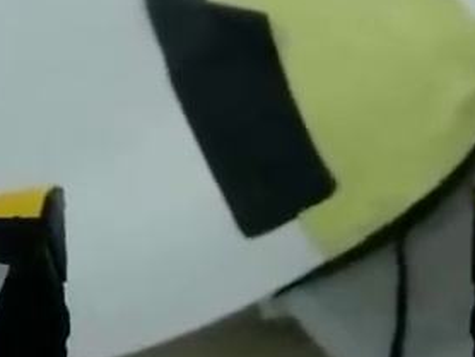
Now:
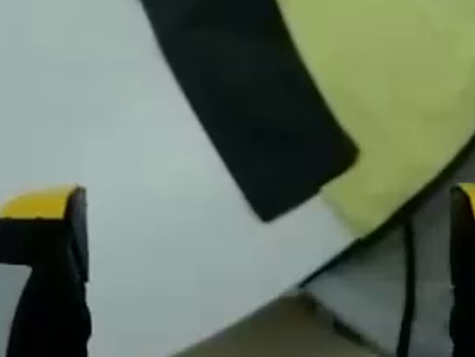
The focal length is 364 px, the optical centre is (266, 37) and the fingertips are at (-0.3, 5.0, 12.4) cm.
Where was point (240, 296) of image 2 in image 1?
[217, 300]
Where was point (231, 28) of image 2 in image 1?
[234, 69]
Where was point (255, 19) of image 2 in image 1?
[255, 62]
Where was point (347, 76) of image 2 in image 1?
[334, 116]
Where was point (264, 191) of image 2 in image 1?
[250, 212]
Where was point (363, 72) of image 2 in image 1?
[348, 114]
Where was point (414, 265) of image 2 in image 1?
[405, 281]
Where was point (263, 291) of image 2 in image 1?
[240, 297]
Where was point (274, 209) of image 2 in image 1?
[257, 227]
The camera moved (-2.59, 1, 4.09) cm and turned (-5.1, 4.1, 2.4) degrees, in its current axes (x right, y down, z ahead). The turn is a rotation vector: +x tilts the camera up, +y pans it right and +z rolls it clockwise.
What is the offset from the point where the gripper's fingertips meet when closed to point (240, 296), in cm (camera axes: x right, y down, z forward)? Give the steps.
In image 1: (217, 300)
Lens distortion: too large to triangulate
Depth ≈ 18.8 cm
Right of the camera ≈ -1.7 cm
Down from the camera ≈ 16.5 cm
From the fingertips = (right, down, depth) - fingertips = (-1.7, 16.5, 18.8) - (-0.3, 5.0, 12.4) = (-1.4, 11.5, 6.4) cm
If I closed now, would that point be between the fingertips? no
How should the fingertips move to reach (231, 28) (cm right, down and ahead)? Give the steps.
In image 1: (234, 69)
Lens distortion: small
Corrected for the turn = (234, 69) rotated by (5.1, -4.1, -2.4) degrees = (208, 39)
Shift in x = 208 - 231 = -23 px
Pixels from centre = 208 - 266 = -58 px
Depth = (focal length · move right - pixels from centre · move ahead) / shift = (364 · (-2.59) - (-58) · 4.09) / (-23) = (-942.76 - (-237.22)) / (-23) = -705.54 / (-23) = 30.7 cm
Right of the camera = (x - centre x) · depth / focal length = (231 - 266) · 30.7 / 364 = -3.0 cm
Down from the camera = (y - centre y) · depth / focal length = (28 - 37) · 30.7 / 364 = -0.8 cm
From the fingertips = (right, down, depth) - fingertips = (-3.0, -0.8, 30.7) - (-0.3, 5.0, 12.4) = (-2.7, -5.8, 18.3) cm
If I closed now, would that point be between the fingertips? no
